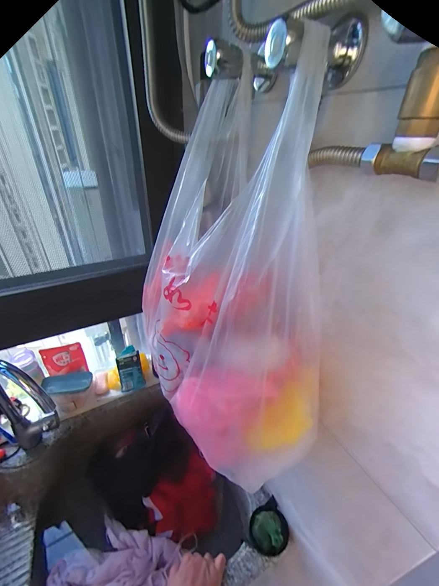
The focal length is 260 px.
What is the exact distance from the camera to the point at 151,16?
33.4cm

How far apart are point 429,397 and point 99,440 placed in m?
0.874

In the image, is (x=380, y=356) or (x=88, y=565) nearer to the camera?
(x=380, y=356)

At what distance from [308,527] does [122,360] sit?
0.644 meters

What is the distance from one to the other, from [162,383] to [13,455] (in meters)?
0.637

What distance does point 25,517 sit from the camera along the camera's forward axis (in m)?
0.657

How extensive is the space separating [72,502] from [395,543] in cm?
88.2

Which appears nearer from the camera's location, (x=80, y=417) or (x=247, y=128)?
(x=247, y=128)

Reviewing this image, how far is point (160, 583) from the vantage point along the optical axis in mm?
587

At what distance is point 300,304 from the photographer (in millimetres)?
281

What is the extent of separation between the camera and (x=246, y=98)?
0.315 m

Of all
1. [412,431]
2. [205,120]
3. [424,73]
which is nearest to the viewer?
[424,73]

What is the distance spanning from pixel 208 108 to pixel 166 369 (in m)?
0.342

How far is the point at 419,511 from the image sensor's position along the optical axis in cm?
28.1

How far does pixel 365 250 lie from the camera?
0.870ft

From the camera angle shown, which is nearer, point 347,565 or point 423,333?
point 423,333

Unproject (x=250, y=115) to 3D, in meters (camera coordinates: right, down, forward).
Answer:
(0.039, -0.222, 0.327)

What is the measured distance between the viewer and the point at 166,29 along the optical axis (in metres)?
0.367

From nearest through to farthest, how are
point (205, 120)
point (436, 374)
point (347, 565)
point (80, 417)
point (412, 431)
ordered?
point (436, 374)
point (412, 431)
point (205, 120)
point (347, 565)
point (80, 417)

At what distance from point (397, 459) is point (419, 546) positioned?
10.7 centimetres

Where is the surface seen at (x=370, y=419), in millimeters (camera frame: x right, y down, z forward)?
(175, 147, 303)

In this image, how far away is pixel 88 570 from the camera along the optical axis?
60.1 cm

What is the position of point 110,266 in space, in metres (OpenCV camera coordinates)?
(-0.287, -0.070, 0.688)
